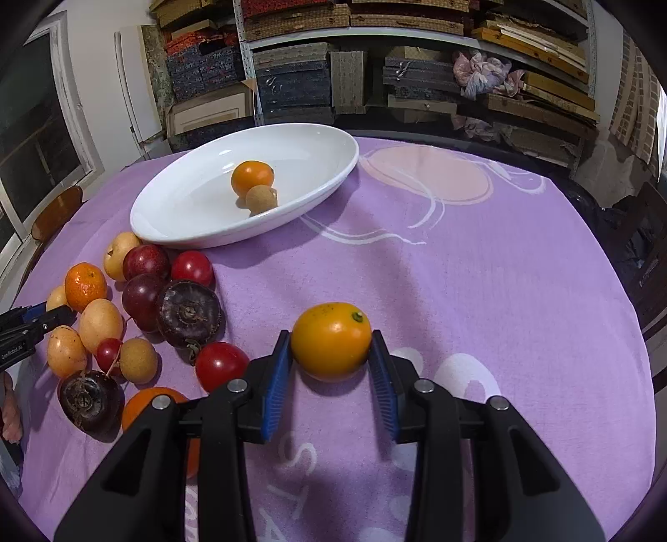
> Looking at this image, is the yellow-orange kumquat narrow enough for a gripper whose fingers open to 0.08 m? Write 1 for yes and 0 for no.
1
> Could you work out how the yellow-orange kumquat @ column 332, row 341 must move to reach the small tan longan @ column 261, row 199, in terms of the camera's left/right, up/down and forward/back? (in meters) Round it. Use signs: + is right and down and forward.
[-0.06, -0.09, 0.09]
